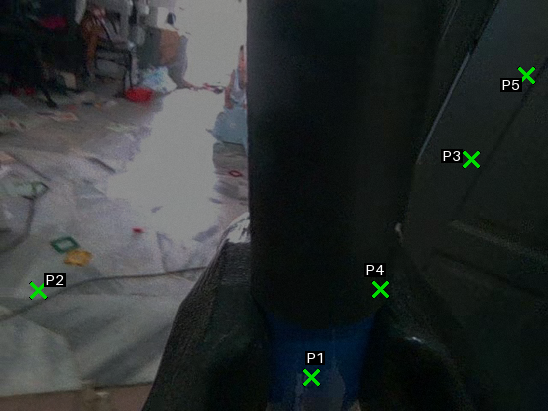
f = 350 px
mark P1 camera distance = 6.3 cm
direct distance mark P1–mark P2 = 127.7 cm
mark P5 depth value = 66.2 cm
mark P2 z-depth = 107.3 cm
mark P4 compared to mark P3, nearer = Mark P4
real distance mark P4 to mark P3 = 80.7 cm
